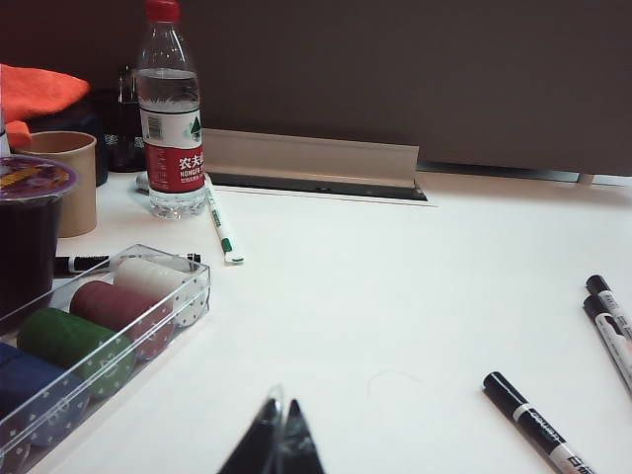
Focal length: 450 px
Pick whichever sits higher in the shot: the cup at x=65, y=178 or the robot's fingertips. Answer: The cup at x=65, y=178 is higher in the shot.
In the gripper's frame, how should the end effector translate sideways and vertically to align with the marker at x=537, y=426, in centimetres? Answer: The gripper should go 14.5 cm right and 16.6 cm down.
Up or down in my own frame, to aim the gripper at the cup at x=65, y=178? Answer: In the gripper's frame, pointing straight at the cup at x=65, y=178 requires the gripper to move down.
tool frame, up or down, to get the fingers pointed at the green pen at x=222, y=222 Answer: You'd move down.
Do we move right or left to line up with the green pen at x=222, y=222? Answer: The answer is left.
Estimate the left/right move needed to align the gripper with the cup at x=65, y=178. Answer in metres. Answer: Estimate: 0.177 m left.
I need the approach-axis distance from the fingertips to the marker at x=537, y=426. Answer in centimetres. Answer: That'd be 13.1 cm.
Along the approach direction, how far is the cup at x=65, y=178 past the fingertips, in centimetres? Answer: Looks like 23.5 cm.
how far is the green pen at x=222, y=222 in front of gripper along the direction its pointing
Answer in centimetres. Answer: That'd be 40.2 cm.
